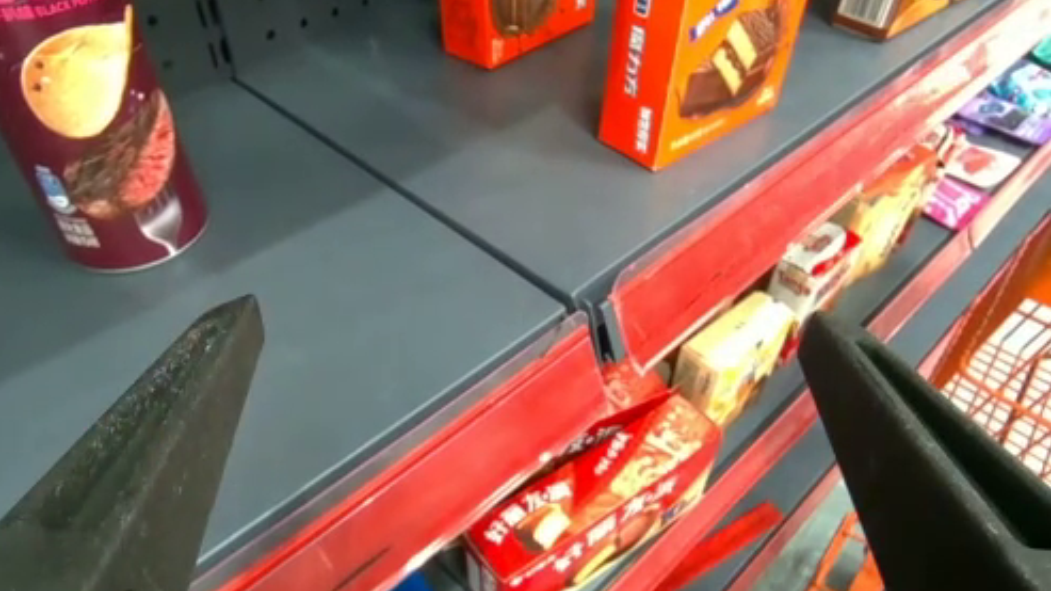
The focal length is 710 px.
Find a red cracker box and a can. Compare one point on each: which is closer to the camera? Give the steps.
Red cracker box: pixel (506, 9), depth ~ 40.4 cm
Can: pixel (41, 28), depth ~ 23.0 cm
Comparison: 23.0 < 40.4
Closer to the camera: can
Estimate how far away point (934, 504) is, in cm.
8.9
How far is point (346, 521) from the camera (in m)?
0.230
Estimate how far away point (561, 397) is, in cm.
27.5
